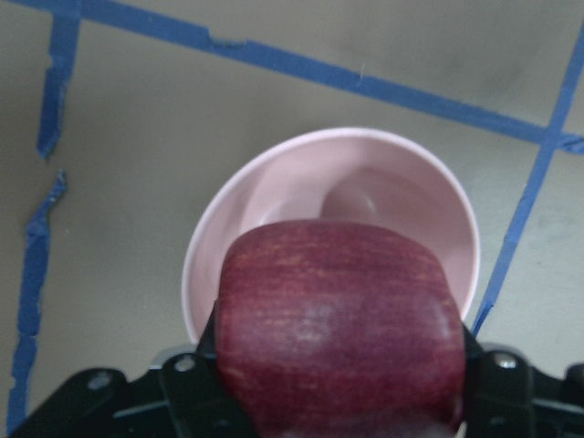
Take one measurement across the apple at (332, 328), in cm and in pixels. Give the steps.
Real size ≈ 6.7 cm
Edges: (216, 328), (461, 328)
Apparent size = 461 − 216 = 245 px
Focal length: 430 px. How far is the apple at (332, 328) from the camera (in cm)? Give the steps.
Distance from the camera = focal length × real size / apparent size = 430 × 6.7 / 245 = 11.8 cm
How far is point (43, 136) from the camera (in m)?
0.178
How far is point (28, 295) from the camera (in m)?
0.195
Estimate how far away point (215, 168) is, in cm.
19.8
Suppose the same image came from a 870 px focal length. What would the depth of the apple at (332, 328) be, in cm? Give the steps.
Distance from the camera = focal length × real size / apparent size = 870 × 6.7 / 245 = 23.8 cm
